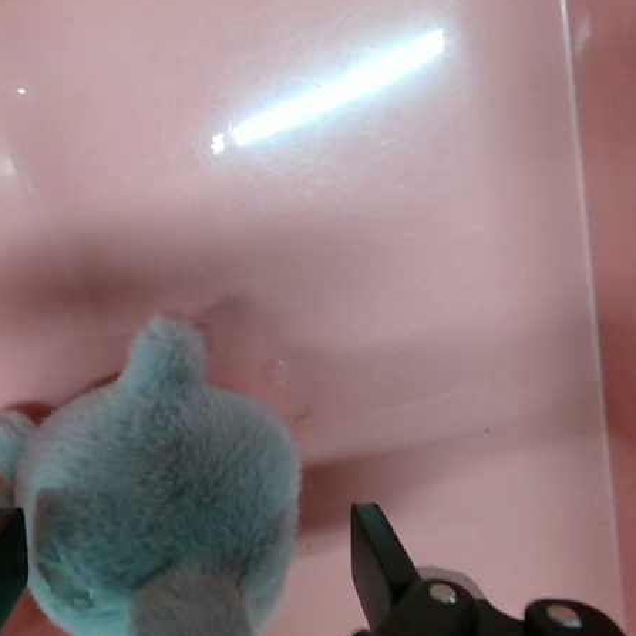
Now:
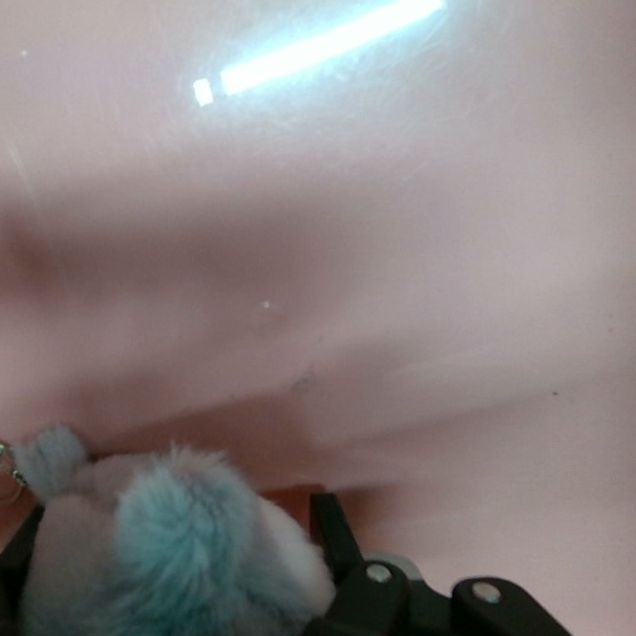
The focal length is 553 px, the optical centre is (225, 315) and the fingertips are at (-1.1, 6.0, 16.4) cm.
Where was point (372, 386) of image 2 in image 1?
[353, 423]
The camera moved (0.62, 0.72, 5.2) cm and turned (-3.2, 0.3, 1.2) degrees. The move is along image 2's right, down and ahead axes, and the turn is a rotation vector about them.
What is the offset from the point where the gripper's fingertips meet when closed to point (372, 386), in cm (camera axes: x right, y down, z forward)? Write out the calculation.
In image 1: (353, 423)
Lens distortion: small
Without the rotation = (353, 423) rotated by (3.2, -0.3, -1.2) degrees = (351, 389)
Shift in x = 351 - 372 = -21 px
Pixels from centre = 351 - 225 = 126 px
Depth = (focal length · move right - pixels from centre · move ahead) / shift = (553 · 0.62 - 126 · 5.2) / (-21) = (342.86 - 655.2) / (-21) = -312.34 / (-21) = 14.9 cm
Right of the camera = (x - centre x) · depth / focal length = (372 - 225) · 14.9 / 553 = 4.0 cm
Down from the camera = (y - centre y) · depth / focal length = (386 - 315) · 14.9 / 553 = 1.9 cm
From the fingertips = (right, down, depth) - fingertips = (4.0, 1.9, 14.9) - (-1.1, 6.0, 16.4) = (5.1, -4.1, -1.5) cm
Between the fingers? no
